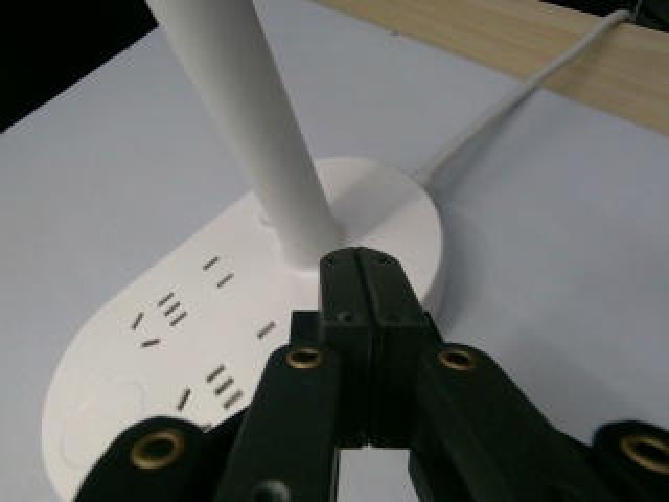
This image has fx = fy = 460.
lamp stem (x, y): [243, 116]
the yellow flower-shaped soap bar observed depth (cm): no yellow flower-shaped soap bar in this image
